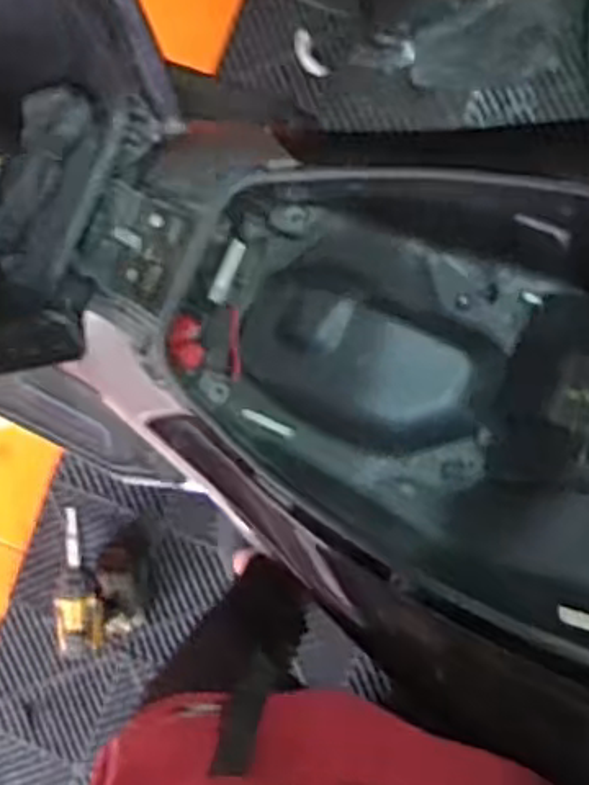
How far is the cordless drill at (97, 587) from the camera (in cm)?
133.5
